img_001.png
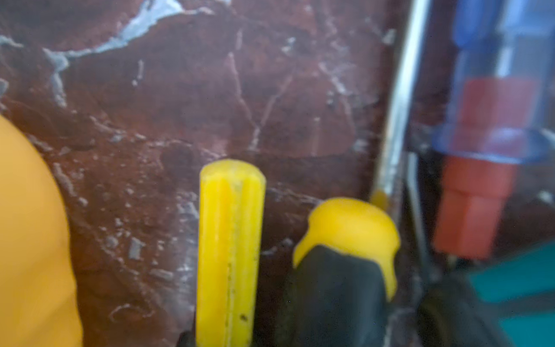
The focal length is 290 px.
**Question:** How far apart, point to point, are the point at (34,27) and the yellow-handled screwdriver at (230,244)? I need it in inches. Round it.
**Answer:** 3 inches

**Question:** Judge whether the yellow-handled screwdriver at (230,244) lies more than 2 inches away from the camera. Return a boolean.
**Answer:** true

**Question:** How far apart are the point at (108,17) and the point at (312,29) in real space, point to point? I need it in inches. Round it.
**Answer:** 2 inches

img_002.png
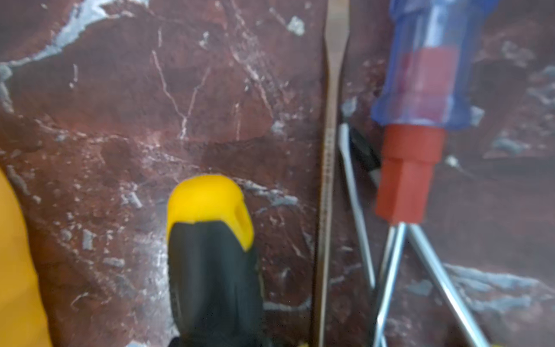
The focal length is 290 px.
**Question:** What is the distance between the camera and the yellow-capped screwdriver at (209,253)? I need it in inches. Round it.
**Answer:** 3 inches

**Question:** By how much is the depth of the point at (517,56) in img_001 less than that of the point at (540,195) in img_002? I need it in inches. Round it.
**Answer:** 1 inch

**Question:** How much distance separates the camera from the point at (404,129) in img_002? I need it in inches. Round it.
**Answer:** 3 inches

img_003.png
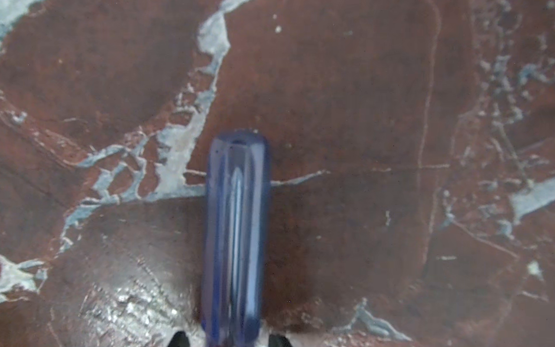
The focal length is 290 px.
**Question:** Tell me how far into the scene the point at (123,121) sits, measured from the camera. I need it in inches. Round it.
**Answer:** 3 inches

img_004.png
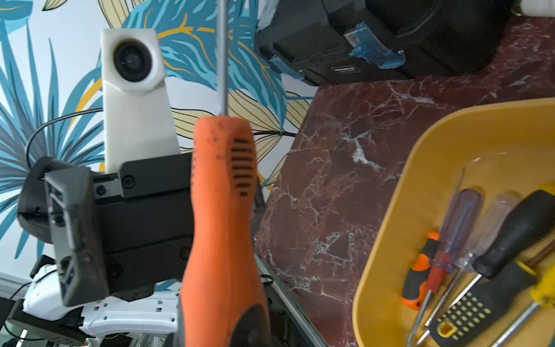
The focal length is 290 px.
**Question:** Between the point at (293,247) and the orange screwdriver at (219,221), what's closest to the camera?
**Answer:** the orange screwdriver at (219,221)

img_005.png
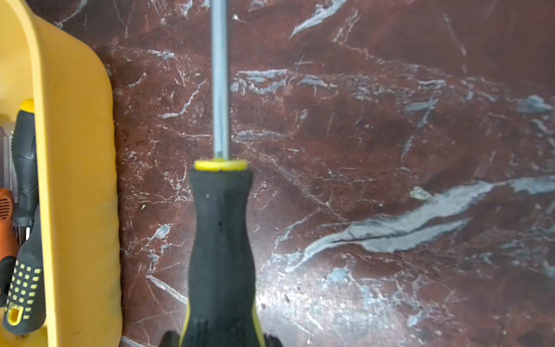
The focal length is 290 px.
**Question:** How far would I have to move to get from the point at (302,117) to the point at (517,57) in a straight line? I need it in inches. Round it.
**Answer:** 4 inches

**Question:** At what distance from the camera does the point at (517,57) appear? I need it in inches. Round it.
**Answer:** 6 inches

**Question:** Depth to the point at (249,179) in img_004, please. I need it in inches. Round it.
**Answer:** 3 inches

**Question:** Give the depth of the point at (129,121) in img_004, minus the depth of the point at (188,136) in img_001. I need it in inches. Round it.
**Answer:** 3 inches

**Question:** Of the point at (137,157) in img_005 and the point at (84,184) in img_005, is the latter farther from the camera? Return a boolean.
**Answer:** false

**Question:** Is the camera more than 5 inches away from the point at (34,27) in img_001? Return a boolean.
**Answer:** false

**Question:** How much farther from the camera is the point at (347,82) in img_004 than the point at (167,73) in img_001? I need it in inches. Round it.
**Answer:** 21 inches

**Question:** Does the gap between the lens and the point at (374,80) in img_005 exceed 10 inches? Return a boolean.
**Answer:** false

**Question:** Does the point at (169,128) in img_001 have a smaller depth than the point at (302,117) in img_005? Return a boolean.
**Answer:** true

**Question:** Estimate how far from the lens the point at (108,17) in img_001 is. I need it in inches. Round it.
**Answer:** 3 inches

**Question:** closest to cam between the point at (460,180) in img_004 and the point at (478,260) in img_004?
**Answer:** the point at (478,260) in img_004

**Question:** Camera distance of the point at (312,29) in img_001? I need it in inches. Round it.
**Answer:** 3 inches

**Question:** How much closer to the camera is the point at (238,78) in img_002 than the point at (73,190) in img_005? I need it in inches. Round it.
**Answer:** 2 inches

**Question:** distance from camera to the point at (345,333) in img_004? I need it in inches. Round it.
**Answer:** 16 inches

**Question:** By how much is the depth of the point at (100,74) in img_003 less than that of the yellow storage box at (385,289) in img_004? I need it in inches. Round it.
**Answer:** 10 inches

